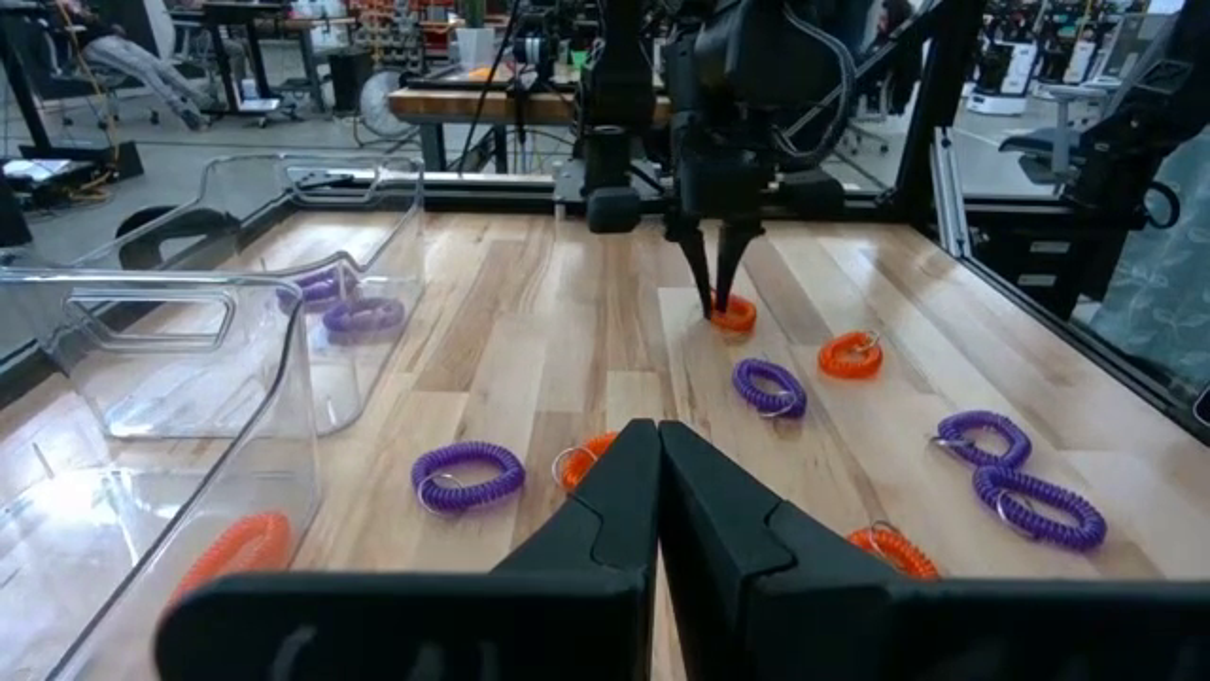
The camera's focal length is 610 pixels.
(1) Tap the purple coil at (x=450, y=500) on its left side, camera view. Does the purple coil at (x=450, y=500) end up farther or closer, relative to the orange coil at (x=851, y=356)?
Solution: closer
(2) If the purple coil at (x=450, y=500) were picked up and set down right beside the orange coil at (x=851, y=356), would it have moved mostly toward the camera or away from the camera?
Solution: away from the camera
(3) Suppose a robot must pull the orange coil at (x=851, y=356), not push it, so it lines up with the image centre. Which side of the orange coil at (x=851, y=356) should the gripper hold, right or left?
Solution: left
